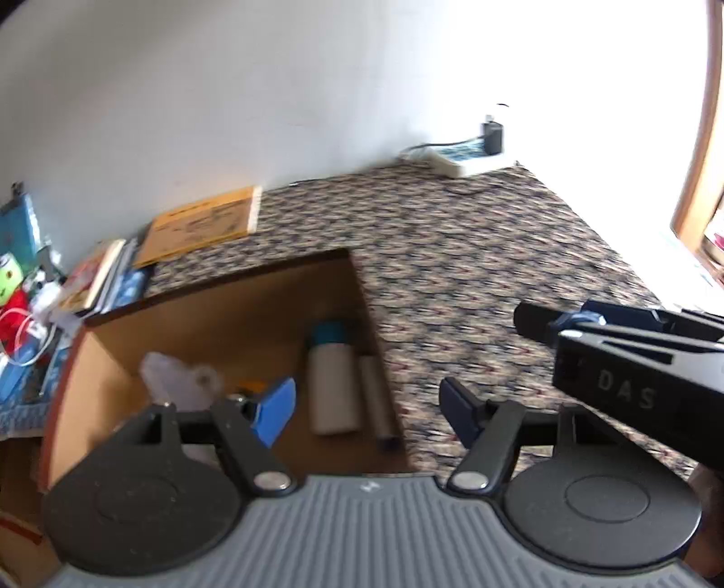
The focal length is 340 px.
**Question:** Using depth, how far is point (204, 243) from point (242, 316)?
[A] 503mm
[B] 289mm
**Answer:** [B]

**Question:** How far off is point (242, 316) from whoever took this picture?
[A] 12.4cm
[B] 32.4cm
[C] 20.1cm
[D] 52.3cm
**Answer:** [B]

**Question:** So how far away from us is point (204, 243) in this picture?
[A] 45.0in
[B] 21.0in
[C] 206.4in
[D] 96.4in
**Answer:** [B]

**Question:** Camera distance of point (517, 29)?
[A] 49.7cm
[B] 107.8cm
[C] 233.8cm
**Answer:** [A]

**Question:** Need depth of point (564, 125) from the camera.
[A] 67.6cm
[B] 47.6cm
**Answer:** [A]

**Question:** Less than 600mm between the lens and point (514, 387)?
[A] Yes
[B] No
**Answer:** [A]

